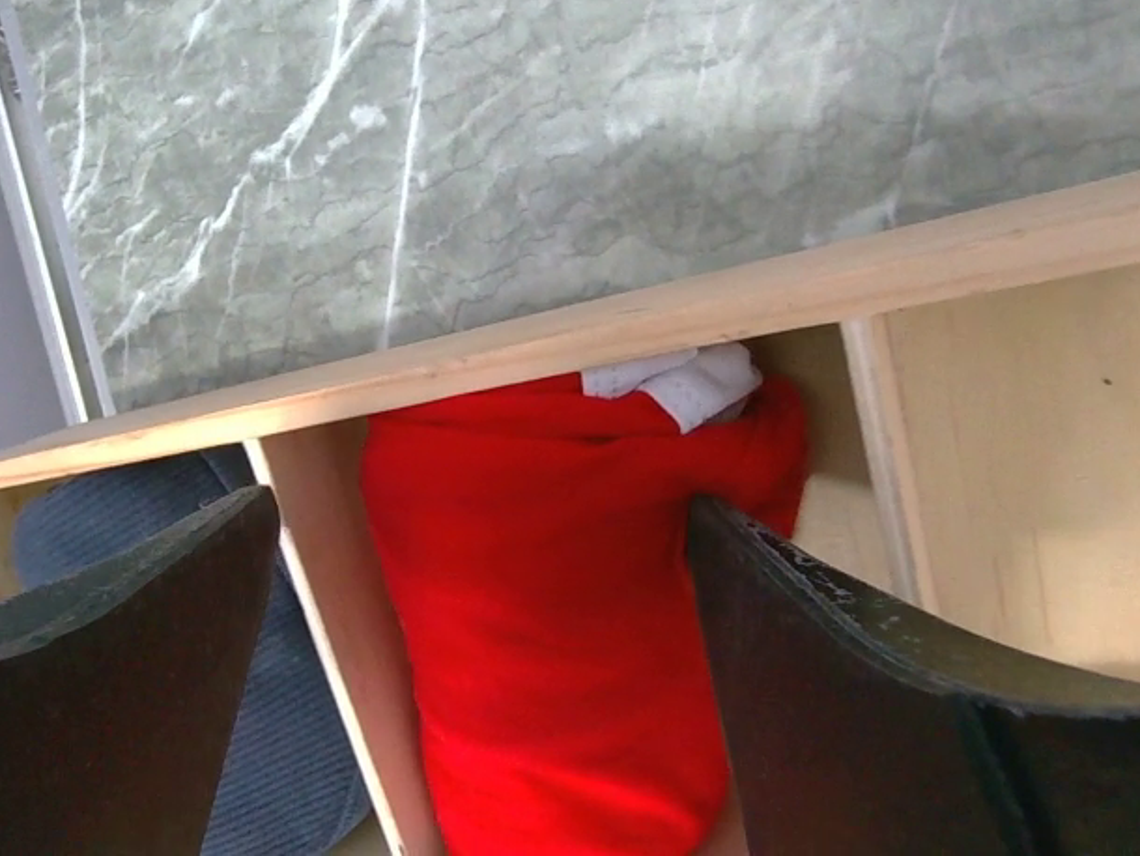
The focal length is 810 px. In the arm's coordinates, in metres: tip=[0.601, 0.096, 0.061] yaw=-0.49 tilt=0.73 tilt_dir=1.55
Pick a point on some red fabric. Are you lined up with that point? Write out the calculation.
Red fabric: pixel (535, 481)
Where the gripper would land if it went straight down: (480, 507)
Gap right in the image ≈ 0.013 m
Gap up in the image ≈ 0.009 m
Image right, in the arm's axes = (cos(yaw), sin(yaw)) = (cos(-0.49), sin(-0.49)) = (0.882, -0.471)
Image up, in the arm's axes = (-sin(yaw), cos(yaw)) = (0.471, 0.882)
Move = gap right × image right + gap up × image up = 0.013 × (0.882, -0.471) + 0.009 × (0.471, 0.882) = (0.016, 0.002) m
Target = tip + move = (0.601, 0.096) + (0.016, 0.002) = (0.617, 0.098) m
Distance to move = √(0.016² + 0.002²) = 0.016 m
Lined up (within 0.02 m)? 0.016 < 0.02, so yes
